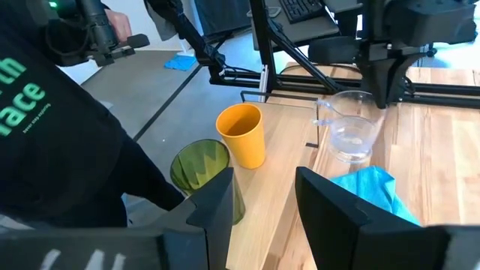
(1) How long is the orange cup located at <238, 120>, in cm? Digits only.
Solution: 12.8
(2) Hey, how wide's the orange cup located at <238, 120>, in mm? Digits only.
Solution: 76
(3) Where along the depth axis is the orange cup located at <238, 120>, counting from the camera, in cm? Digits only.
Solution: 48.2
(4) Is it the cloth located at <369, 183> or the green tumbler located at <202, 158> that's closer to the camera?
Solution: green tumbler
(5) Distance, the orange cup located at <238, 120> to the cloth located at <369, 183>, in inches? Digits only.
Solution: 13.7
